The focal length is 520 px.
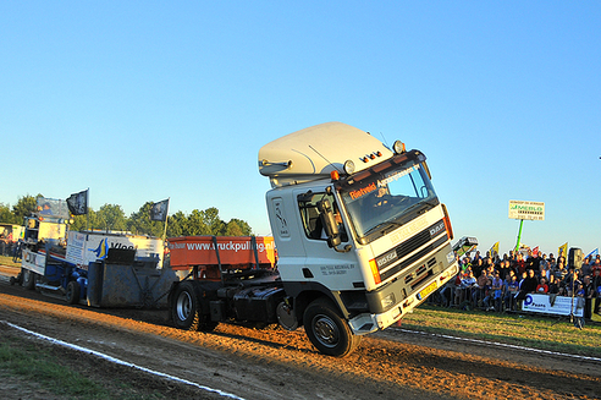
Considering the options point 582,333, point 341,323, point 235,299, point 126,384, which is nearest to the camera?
point 126,384

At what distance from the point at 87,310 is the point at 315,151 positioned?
9.74 m

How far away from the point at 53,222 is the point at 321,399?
18981mm

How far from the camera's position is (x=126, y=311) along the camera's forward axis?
1580 centimetres

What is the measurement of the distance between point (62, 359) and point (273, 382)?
10.8ft

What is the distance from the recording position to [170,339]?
10414mm

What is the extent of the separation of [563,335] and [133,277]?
11992 mm

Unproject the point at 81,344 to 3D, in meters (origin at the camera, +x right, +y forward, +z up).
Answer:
(-3.81, 9.22, -2.51)

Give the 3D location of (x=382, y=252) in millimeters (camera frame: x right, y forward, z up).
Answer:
(1299, 8140, -827)

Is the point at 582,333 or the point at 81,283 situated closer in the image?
the point at 582,333

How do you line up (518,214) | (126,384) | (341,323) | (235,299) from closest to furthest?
(126,384) < (341,323) < (235,299) < (518,214)

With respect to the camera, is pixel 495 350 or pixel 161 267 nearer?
pixel 495 350

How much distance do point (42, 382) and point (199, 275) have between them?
19.5 feet

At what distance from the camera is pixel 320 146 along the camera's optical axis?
29.8 feet

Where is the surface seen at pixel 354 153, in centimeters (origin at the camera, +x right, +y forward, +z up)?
(94, 904, 80)

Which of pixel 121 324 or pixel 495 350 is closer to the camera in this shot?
pixel 495 350

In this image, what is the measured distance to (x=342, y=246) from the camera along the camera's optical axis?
817 centimetres

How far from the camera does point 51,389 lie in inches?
245

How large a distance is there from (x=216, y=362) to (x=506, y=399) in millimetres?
4380

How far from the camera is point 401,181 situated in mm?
8886

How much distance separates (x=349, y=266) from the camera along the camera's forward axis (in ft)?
26.6

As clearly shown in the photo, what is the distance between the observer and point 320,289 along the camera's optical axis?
341 inches

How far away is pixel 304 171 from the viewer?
8982mm
